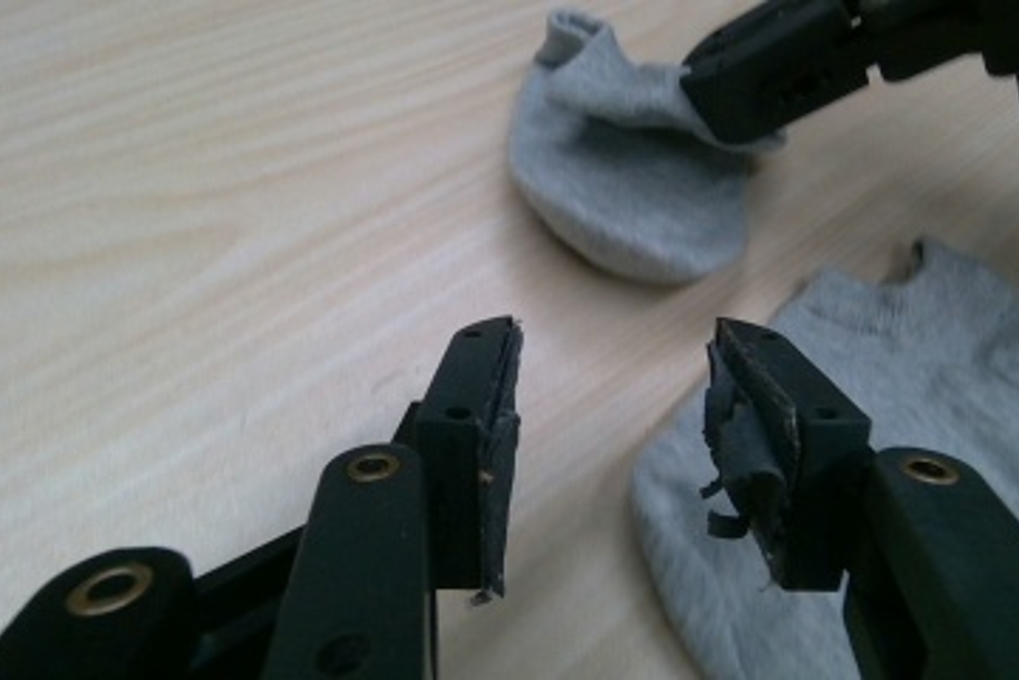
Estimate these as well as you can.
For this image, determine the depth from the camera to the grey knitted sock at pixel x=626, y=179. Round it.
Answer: 18 centimeters or so.
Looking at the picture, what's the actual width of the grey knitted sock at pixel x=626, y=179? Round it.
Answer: 5 centimeters wide.
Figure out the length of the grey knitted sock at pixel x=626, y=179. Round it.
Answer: Around 8 centimeters long.
